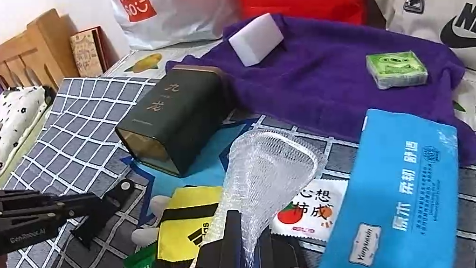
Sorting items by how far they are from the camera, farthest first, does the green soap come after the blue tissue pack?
no
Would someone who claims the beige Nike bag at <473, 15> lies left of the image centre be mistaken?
yes
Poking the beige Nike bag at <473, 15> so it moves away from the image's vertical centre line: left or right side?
left
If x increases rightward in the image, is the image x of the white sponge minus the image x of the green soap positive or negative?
negative
